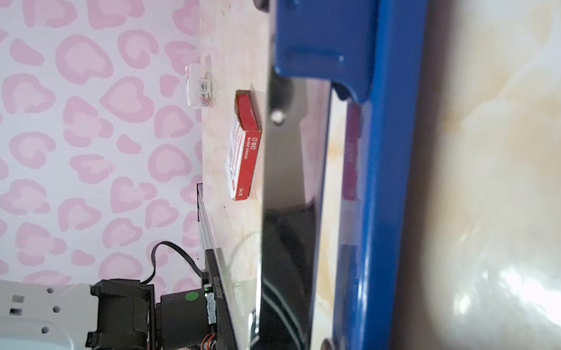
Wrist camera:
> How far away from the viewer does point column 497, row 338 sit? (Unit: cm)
Somewhere near 5.9 centimeters.
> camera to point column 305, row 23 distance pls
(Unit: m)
Close to 0.068 meters.
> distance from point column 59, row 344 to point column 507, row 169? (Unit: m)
0.400 meters or so.
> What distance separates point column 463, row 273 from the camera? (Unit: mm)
That's 67 millimeters.
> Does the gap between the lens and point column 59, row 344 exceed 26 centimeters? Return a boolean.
True
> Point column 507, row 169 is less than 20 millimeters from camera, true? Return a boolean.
False
